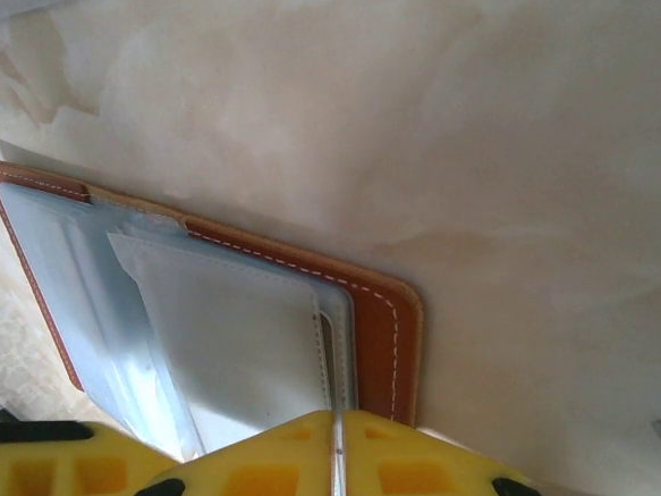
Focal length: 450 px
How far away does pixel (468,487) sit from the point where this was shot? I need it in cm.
6.0 cm
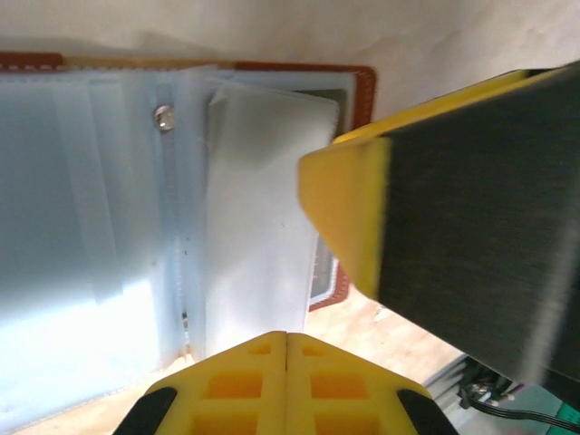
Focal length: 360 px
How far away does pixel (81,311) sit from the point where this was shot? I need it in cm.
10.6 cm
